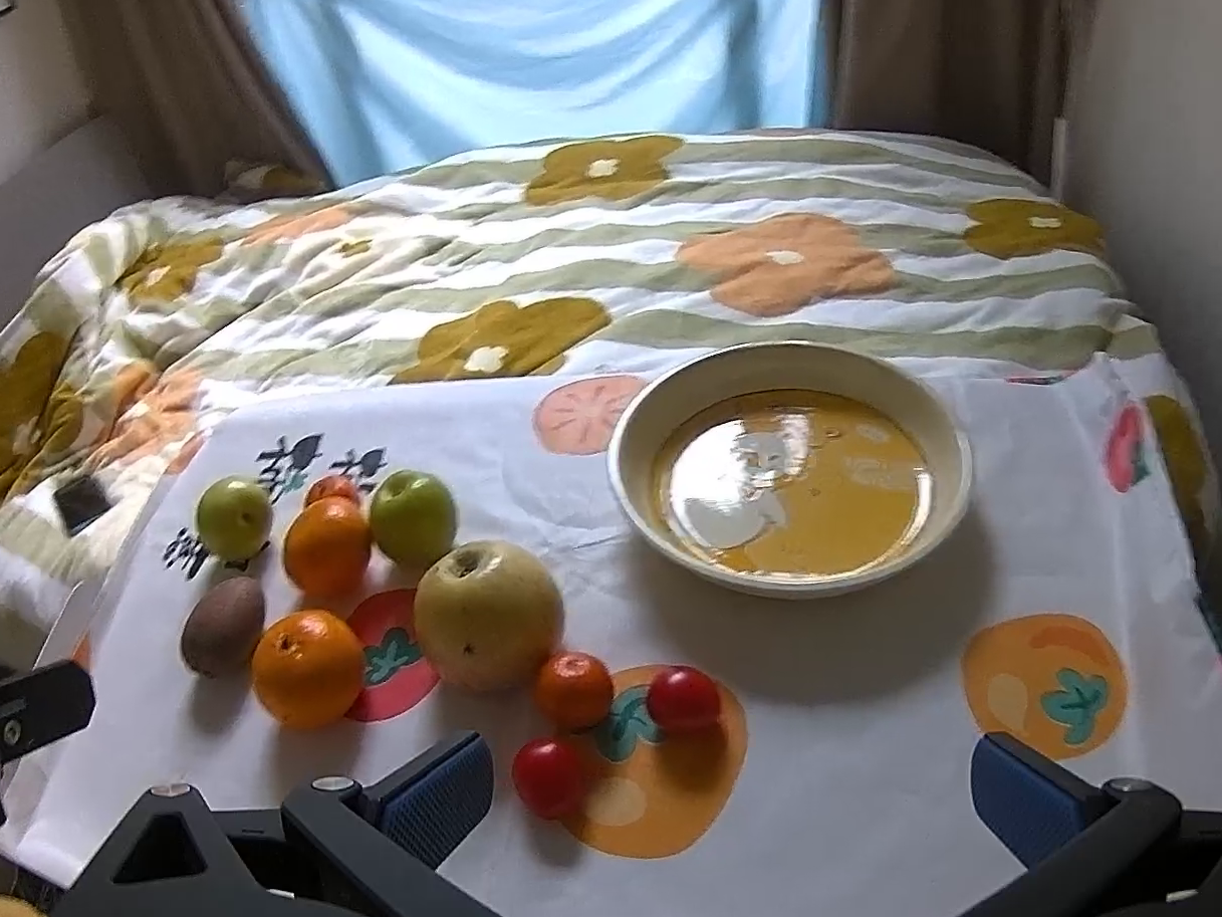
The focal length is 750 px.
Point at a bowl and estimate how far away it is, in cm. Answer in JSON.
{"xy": [657, 417], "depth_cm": 44.3}
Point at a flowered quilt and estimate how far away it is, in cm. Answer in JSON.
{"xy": [601, 258], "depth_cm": 97.7}
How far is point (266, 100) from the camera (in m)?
1.270
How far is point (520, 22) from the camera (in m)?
1.289
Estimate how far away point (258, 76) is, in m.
1.216
